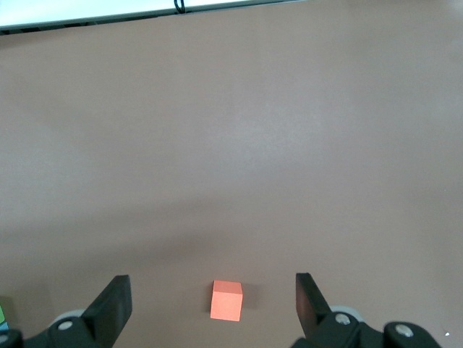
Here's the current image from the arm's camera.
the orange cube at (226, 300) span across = 6.6cm.
